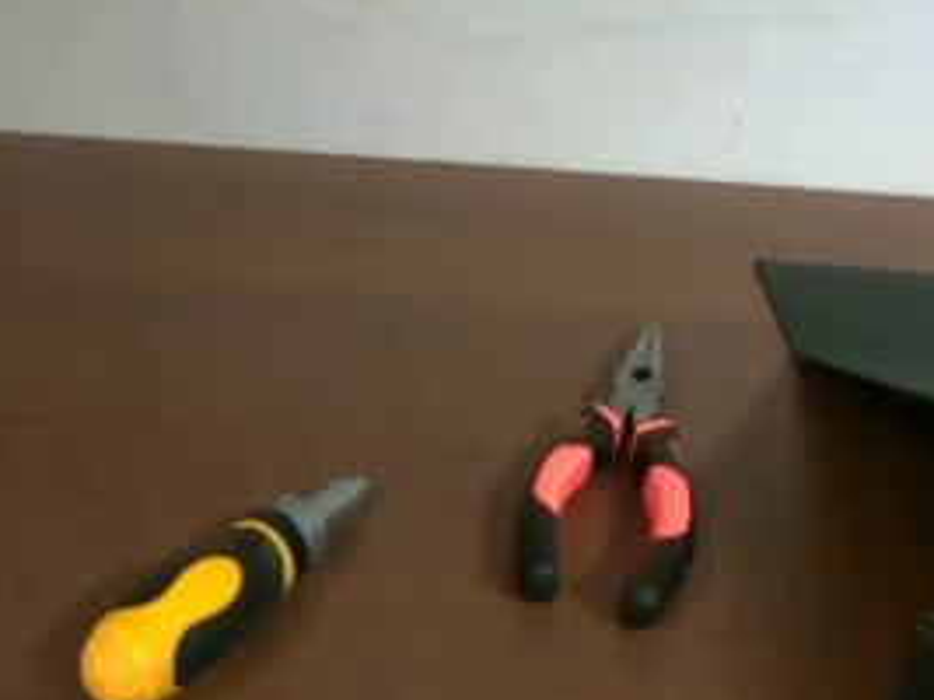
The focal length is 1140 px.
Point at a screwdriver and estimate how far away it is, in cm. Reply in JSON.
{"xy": [183, 624], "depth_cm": 28.8}
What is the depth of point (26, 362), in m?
0.440
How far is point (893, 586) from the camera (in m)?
0.350
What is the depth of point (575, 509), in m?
0.377
